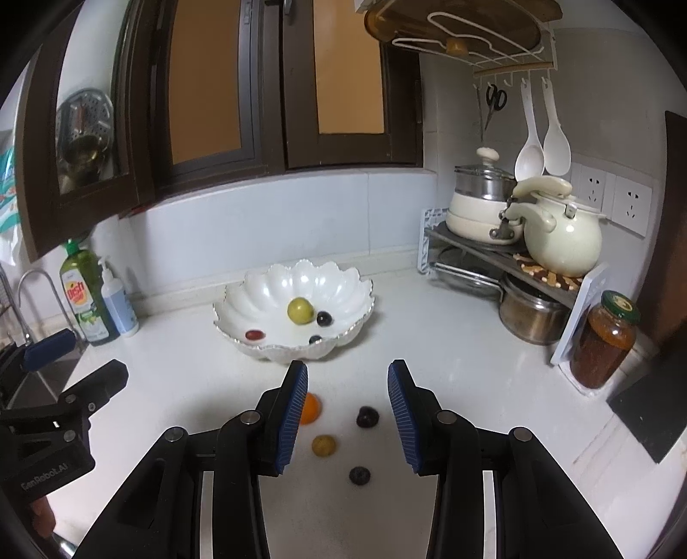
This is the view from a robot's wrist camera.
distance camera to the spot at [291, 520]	19.1 centimeters
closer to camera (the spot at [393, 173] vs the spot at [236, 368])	the spot at [236, 368]
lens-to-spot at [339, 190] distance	54.8 centimeters
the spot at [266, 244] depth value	56.2 centimeters
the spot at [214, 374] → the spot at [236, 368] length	3.9 centimeters
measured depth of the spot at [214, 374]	37.4 centimeters
